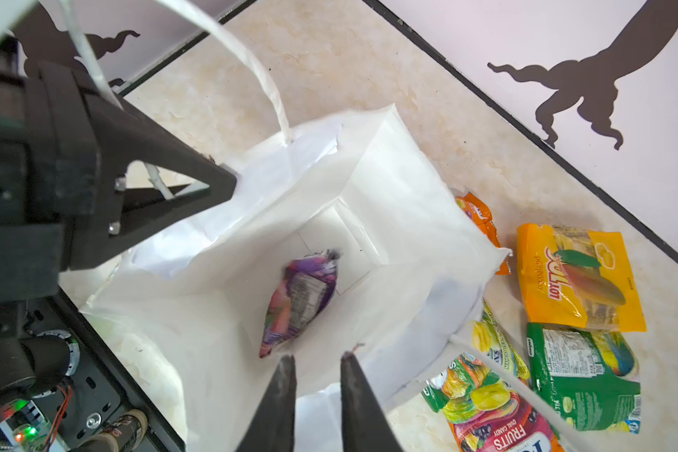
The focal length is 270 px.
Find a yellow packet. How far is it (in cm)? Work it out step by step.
Location: (576, 279)
Opposite edges: (578, 327), (586, 230)
Size in pixels = √((586 − 578)² + (327 − 230)²) = 97 px
Real size ≈ 13.7 cm
Depth = focal length × real size / size in pixels = 270 × 13.7 / 97 = 38.1 cm
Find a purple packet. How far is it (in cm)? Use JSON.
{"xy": [304, 292], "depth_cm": 37.1}
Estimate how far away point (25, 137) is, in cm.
7.0
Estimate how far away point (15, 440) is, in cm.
32.0
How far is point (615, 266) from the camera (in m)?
0.383
